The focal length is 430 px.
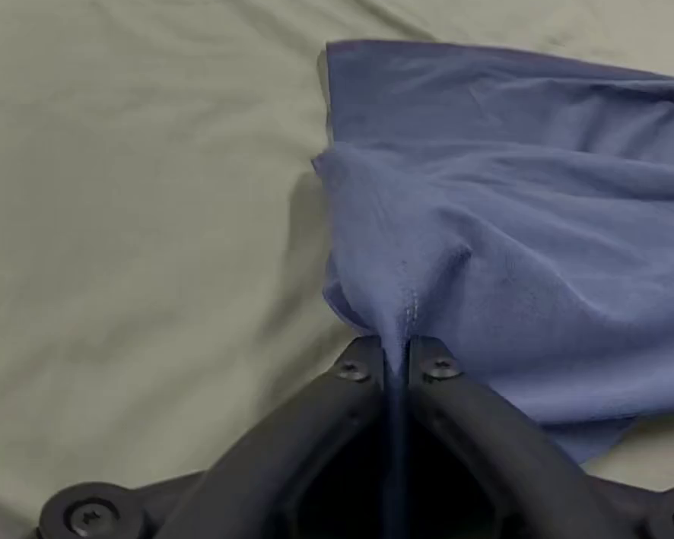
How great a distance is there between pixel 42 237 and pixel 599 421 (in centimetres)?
28.5

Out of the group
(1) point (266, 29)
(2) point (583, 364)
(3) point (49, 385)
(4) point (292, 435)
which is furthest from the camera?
(1) point (266, 29)

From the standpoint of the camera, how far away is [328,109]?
0.253 metres

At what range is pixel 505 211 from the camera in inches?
7.29

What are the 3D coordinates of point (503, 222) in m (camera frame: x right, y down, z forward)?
(0.073, -0.019, 0.181)

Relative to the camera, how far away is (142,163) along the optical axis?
0.233 meters

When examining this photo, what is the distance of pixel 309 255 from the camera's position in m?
0.208

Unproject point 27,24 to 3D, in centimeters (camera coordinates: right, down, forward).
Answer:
(-32.6, -21.5, 31.8)

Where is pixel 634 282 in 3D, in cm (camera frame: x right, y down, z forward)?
(13.3, 1.3, 16.7)

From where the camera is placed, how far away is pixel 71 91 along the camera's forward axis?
26.4 cm

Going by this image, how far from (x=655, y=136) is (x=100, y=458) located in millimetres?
357

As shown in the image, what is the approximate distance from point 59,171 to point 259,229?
13.7 cm

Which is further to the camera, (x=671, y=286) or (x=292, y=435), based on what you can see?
(x=671, y=286)

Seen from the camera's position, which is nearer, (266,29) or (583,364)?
(583,364)

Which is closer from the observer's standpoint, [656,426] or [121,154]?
[656,426]

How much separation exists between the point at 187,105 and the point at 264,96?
0.052 meters

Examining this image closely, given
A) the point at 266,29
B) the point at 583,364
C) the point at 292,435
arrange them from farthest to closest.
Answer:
the point at 266,29 → the point at 583,364 → the point at 292,435

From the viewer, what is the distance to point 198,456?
0.544ft

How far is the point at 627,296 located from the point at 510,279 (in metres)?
0.061

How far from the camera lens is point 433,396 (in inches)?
3.37

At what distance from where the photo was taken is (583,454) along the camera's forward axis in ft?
0.509

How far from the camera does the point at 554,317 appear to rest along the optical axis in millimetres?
151

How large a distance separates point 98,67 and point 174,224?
174 mm
